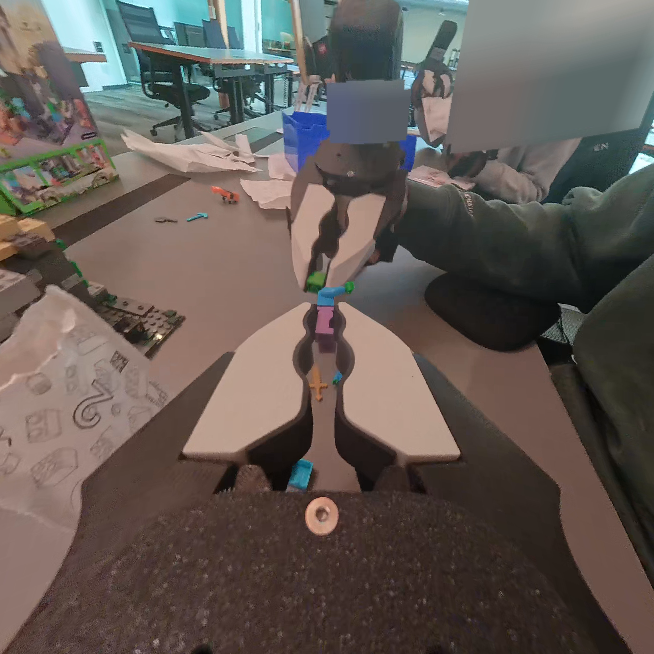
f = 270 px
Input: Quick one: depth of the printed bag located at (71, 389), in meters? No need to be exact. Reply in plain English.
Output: The depth of the printed bag located at (71, 389) is 0.14 m.
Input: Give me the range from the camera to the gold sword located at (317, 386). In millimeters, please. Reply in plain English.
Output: The depth of the gold sword located at (317, 386) is 235 mm.
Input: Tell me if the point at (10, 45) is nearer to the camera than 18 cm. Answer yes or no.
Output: no
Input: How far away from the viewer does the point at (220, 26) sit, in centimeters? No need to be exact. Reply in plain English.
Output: Seen from the camera, the point at (220, 26) lies at a depth of 353 cm.
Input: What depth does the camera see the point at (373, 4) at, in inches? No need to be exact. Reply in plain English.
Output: The camera is separated from the point at (373, 4) by 6 in.
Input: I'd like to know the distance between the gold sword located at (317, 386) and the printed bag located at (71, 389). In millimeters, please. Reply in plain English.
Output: The 3D distance between the gold sword located at (317, 386) and the printed bag located at (71, 389) comes to 156 mm.
